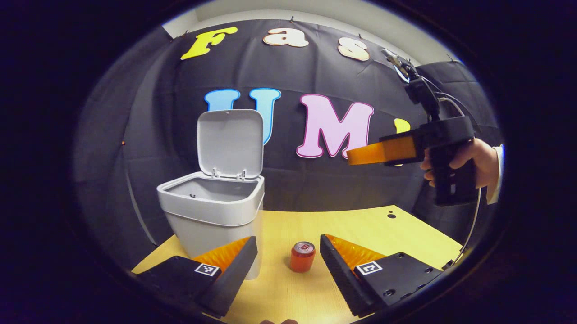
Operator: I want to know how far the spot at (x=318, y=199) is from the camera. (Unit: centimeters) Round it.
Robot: Estimated at 71 cm.
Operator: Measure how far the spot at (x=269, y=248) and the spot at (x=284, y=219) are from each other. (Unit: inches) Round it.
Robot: Close to 9 in.
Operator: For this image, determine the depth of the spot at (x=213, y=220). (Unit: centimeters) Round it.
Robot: I'd estimate 20 cm.
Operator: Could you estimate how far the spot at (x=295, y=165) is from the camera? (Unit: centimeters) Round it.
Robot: The spot at (x=295, y=165) sits about 64 cm away.
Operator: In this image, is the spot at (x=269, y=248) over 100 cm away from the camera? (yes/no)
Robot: No.
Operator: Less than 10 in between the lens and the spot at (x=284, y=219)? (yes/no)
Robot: No.
